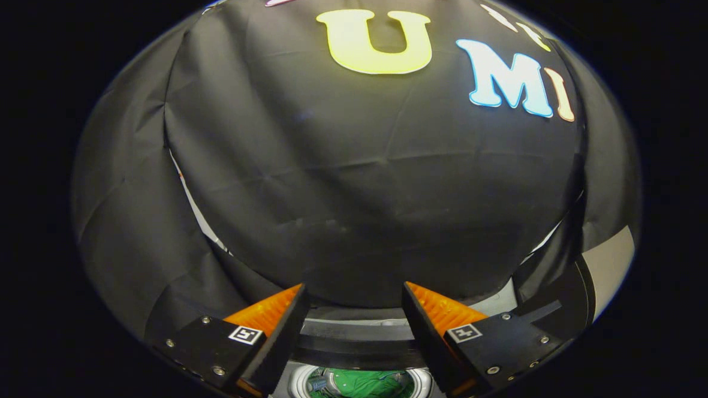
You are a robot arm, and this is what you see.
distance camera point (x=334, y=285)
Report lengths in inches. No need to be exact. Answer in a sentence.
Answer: The z-distance from the camera to point (x=334, y=285) is 28 in.
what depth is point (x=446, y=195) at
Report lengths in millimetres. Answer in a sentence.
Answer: In this image, the depth of point (x=446, y=195) is roughly 569 mm.
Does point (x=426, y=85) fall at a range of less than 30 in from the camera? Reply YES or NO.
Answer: YES.
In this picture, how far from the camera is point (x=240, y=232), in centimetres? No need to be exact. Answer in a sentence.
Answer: The depth of point (x=240, y=232) is 53 cm.
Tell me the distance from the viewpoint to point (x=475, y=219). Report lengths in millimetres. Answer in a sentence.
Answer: Relative to the camera, point (x=475, y=219) sits at a depth of 610 mm.
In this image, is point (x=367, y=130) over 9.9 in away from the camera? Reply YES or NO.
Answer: YES.
